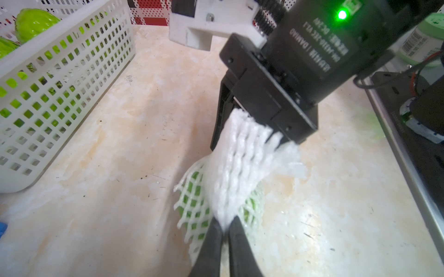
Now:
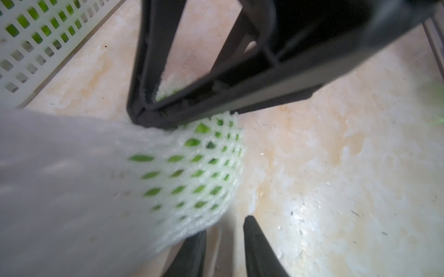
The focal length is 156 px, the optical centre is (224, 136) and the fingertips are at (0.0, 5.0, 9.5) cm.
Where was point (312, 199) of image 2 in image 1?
[271, 228]
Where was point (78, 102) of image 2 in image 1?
[79, 173]
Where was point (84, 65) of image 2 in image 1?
[84, 139]
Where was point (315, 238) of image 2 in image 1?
[275, 262]
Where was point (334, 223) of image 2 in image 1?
[290, 247]
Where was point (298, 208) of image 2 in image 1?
[260, 238]
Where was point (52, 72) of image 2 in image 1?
[58, 150]
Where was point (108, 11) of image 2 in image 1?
[103, 91]
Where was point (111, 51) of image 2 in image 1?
[105, 124]
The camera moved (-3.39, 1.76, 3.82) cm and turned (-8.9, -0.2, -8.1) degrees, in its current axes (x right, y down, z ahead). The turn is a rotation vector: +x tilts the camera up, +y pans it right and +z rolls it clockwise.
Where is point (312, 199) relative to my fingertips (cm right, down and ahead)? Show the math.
Same point in image 1: (271, 228)
Lens distortion: small
Corrected for the turn = (271, 228) rotated by (8.9, 0.2, 8.1) degrees = (257, 203)
Shift in x = 257 - 312 = -55 px
Pixels from centre = 257 - 224 = 33 px
Depth = (focal length · move right - pixels from centre · move ahead) / shift = (156 · (-3.39) - 33 · 3.82) / (-55) = (-528.84 - 126.06) / (-55) = -654.9 / (-55) = 11.9 cm
Right of the camera ≈ 6.7 cm
Down from the camera ≈ 4.5 cm
From the fingertips = (right, down, depth) - fingertips = (6.7, 4.5, 11.9) - (0.0, 5.0, 9.5) = (6.7, -0.5, 2.4) cm
Between the fingers? no
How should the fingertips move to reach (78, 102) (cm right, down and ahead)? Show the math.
Same point in image 1: (79, 173)
Lens distortion: small, but non-square pixels can throw off triangulation
Depth ≈ 14.9 cm
Right of the camera ≈ -14.0 cm
Down from the camera ≈ -3.0 cm
From the fingertips = (right, down, depth) - fingertips = (-14.0, -3.0, 14.9) - (0.0, 5.0, 9.5) = (-14.0, -8.0, 5.4) cm
Between the fingers? no
